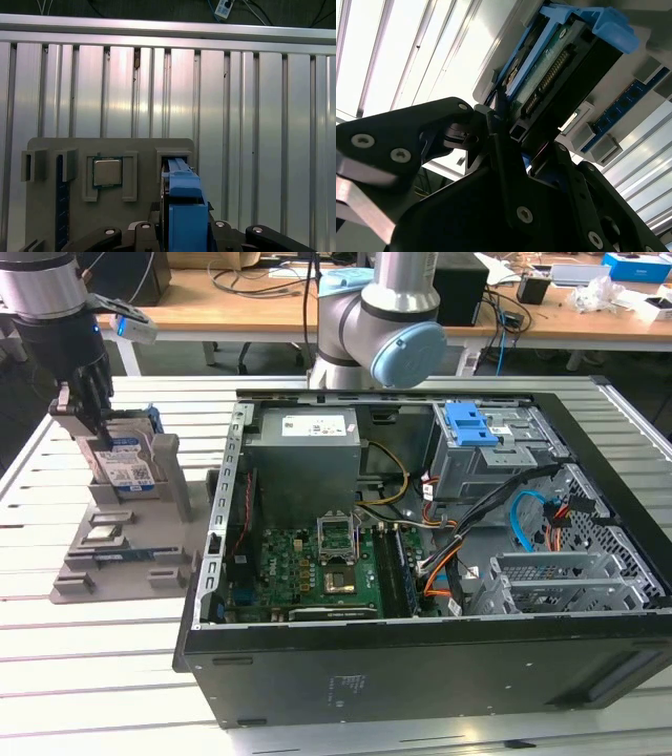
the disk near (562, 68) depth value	10 centimeters
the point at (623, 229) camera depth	9 centimeters
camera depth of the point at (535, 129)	11 centimeters
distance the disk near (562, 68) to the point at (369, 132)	8 centimeters
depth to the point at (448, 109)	10 centimeters
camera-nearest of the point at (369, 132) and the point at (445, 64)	the point at (369, 132)
